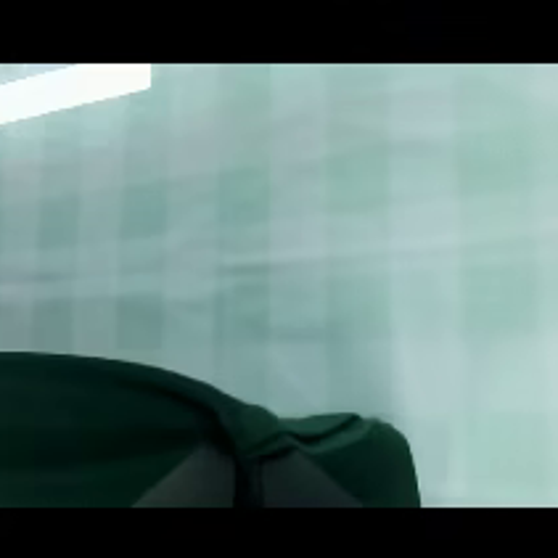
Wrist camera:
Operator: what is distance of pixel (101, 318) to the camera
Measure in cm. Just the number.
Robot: 46.2
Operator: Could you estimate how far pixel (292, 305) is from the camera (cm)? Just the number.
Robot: 41.2
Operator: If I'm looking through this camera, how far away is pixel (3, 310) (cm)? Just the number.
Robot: 49.7
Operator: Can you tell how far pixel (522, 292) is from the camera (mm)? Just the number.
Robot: 365
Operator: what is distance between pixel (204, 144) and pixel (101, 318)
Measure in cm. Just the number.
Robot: 15.6
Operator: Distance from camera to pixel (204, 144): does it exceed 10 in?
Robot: yes
